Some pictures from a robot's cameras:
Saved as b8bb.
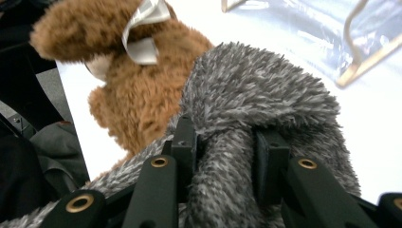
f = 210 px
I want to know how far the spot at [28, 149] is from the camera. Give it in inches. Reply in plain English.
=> Estimated at 12.6 inches.
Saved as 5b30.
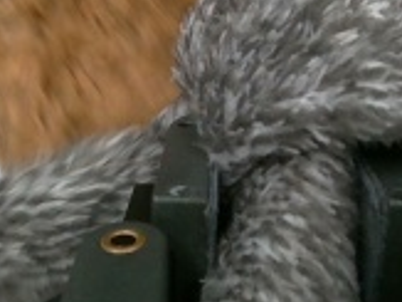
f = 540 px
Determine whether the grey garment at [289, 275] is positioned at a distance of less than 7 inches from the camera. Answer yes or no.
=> yes
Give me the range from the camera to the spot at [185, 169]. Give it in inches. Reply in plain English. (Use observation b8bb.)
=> Depth: 2.8 inches.
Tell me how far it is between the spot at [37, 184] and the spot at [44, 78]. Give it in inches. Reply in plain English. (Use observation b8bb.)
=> The distance is about 64.2 inches.
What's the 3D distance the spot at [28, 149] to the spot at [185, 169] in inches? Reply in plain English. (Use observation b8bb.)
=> ~14.4 inches
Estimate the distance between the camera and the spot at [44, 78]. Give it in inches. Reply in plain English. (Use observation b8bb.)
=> Around 60.4 inches.
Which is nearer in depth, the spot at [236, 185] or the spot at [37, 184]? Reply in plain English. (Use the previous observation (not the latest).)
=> That's the spot at [236, 185].
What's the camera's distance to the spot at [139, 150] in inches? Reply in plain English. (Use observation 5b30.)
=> That's 3.9 inches.
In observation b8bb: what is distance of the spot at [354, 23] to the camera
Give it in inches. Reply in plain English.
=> The camera is 11.8 inches from the spot at [354, 23].
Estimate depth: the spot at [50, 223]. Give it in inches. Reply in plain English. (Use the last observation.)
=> The camera is 3.6 inches from the spot at [50, 223].
